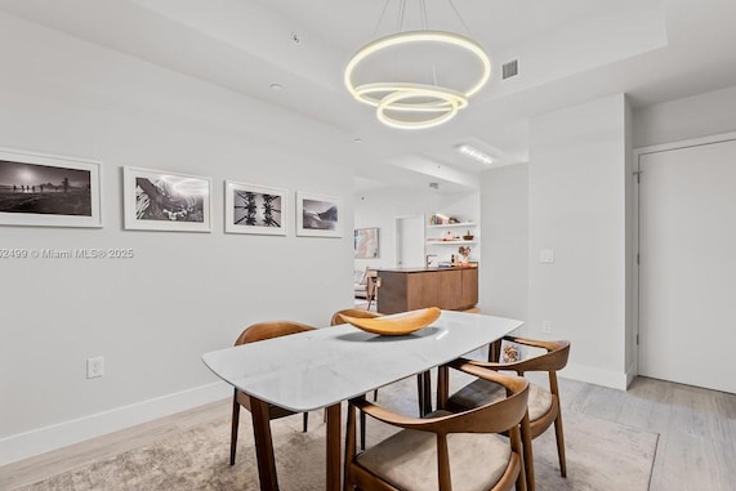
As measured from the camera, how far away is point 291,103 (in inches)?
130

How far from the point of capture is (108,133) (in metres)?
2.46

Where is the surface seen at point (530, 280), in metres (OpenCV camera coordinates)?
(1.61, 0.35, 3.52)

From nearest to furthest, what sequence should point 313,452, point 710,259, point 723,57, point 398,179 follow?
1. point 313,452
2. point 723,57
3. point 710,259
4. point 398,179

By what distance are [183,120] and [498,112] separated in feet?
8.99

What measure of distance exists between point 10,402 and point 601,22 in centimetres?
450

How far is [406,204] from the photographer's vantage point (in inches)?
358

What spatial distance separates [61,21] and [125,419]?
248 centimetres

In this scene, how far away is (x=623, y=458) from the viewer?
194 centimetres

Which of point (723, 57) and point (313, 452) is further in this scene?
point (723, 57)

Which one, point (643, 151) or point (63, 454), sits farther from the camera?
point (643, 151)

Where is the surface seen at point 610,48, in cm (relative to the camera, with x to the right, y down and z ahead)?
(173, -140, 256)

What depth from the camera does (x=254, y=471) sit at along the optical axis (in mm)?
1907

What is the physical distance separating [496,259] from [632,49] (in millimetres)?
3501

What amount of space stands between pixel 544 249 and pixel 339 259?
2.05m

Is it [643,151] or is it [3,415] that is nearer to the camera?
[3,415]

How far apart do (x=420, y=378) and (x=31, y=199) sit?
248cm

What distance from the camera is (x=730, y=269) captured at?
2826 millimetres

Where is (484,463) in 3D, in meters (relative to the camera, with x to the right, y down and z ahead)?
(0.40, 0.74, 1.20)

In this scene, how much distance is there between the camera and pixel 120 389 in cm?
247

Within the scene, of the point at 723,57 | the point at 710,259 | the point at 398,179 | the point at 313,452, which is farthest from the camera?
the point at 398,179

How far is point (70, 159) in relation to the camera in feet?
7.56

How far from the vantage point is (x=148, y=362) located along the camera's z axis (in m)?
2.60
